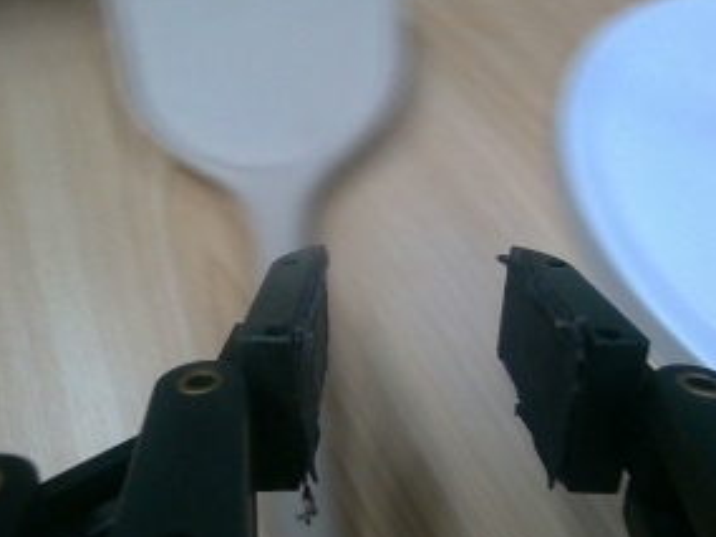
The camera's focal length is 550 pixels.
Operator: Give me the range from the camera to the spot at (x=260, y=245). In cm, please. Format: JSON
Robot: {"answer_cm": 16.6}
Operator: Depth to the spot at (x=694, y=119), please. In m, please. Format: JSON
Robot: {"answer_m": 0.190}
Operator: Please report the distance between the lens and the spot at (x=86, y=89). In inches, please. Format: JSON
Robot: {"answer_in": 8.0}
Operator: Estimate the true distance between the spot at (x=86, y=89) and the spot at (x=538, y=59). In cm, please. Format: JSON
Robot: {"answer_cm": 17.4}
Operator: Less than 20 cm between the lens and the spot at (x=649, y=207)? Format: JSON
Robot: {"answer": true}
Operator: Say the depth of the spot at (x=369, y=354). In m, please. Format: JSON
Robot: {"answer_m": 0.151}
